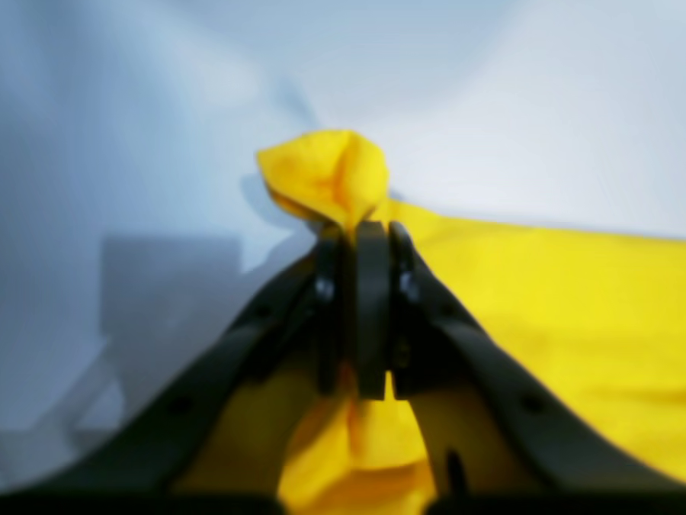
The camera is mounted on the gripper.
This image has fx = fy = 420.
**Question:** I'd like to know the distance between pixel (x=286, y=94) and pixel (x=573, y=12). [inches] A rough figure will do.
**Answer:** ~4 in.

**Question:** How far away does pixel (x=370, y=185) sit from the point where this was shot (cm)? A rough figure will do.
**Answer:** ~12 cm.

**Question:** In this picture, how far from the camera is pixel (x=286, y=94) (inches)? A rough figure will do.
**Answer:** ~6 in.

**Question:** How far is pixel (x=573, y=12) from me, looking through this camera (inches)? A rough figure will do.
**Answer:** ~5 in.

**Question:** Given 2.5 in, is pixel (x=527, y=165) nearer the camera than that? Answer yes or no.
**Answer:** No.

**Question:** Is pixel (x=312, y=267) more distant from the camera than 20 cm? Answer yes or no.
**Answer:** No.

